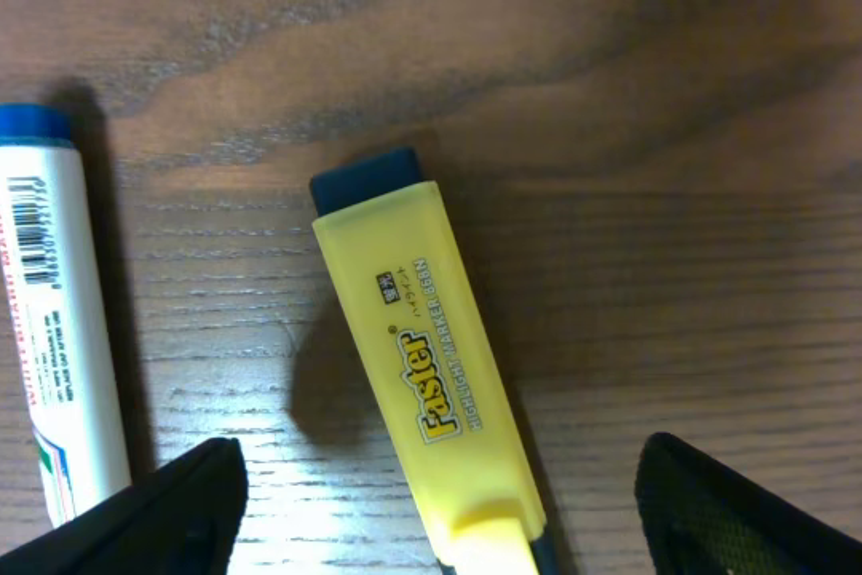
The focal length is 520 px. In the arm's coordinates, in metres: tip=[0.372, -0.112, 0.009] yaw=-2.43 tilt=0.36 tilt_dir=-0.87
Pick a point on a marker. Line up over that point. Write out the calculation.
Marker: at (31, 160)
Spot straight below the gripper: (434, 461)
Offset right in the image ≈ -0.078 m
Offset up in the image ≈ 0.058 m
Image right, in the arm's axes = (cos(yaw), sin(yaw)) = (cos(-2.43), sin(-2.43)) = (-0.757, -0.653)
Image up, in the arm's axes = (-sin(yaw), cos(yaw)) = (0.653, -0.757)
Move = offset right * image right + offset up * image up = -0.078 * (-0.757, -0.653) + 0.058 * (0.653, -0.757) = (0.097, 0.007) m
Goal = tip + move = (0.372, -0.112) + (0.097, 0.007) = (0.469, -0.105) m
Distance to move = sqrt(0.097^2 + 0.007^2) = 0.097 m
Lined up before the move (within 0.02 m)? 0.097 >= 0.02, so no
